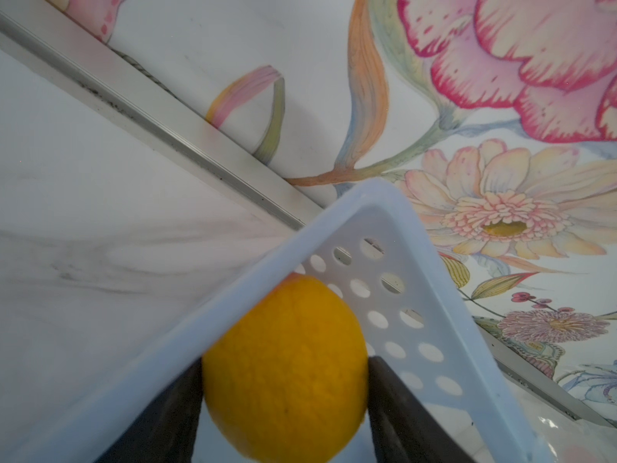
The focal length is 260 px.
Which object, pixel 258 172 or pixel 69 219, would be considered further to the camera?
pixel 258 172

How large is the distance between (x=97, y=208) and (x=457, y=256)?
24.7cm

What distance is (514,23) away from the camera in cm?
10.0

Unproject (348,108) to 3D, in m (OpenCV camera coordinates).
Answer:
(0.020, -0.062, 0.140)

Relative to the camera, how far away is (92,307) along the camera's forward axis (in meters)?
0.094

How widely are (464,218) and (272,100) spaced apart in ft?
0.488

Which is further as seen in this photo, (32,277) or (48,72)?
(48,72)

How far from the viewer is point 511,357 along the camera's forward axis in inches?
13.10

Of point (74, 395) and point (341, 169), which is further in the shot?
point (341, 169)

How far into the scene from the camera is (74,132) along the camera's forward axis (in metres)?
0.104

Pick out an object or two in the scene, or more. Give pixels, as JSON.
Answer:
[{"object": "round yellow fruit", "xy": [279, 340]}]

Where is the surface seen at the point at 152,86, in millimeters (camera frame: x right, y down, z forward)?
(-94, -81, 145)

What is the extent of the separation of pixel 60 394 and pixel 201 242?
0.235ft

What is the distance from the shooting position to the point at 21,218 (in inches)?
3.46

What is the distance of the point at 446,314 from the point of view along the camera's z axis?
9.2 centimetres

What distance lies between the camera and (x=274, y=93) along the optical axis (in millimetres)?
142

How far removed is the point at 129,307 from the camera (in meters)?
0.101
